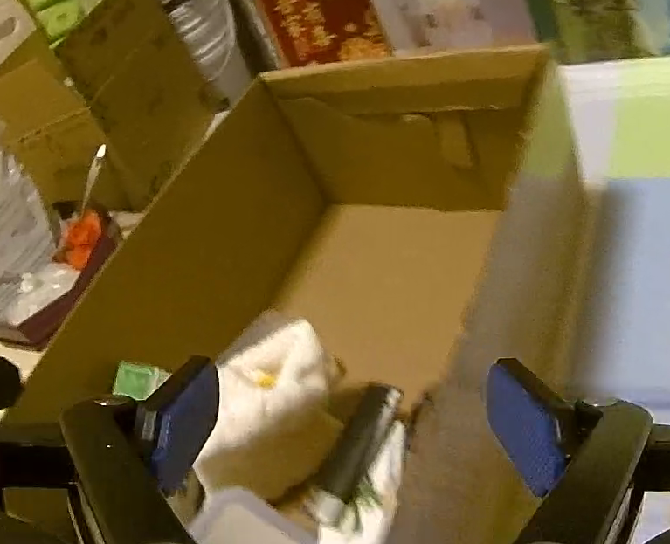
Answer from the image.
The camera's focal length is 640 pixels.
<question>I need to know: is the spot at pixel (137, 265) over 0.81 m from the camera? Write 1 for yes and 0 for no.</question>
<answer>0</answer>
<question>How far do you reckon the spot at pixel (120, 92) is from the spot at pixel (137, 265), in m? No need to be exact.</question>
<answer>About 0.93 m, straight-line.</answer>
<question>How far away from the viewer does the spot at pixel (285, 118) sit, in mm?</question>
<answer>Close to 469 mm.</answer>
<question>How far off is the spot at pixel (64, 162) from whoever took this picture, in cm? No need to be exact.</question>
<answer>Close to 118 cm.</answer>
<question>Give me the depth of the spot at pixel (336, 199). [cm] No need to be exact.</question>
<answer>I'd estimate 52 cm.</answer>
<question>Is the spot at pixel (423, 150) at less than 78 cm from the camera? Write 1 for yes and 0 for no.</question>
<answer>1</answer>
